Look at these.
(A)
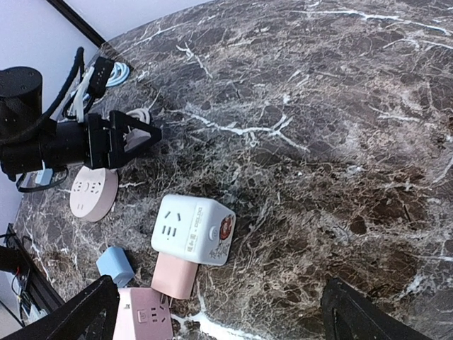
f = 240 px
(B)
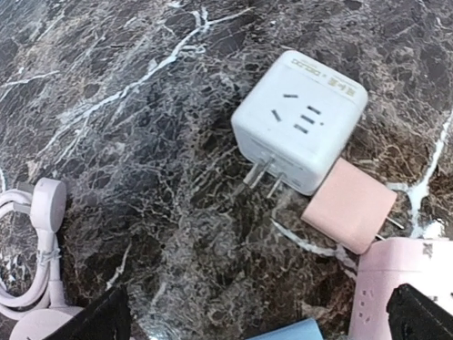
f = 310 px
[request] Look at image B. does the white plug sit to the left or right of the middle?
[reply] right
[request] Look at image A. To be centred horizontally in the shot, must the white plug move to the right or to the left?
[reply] right
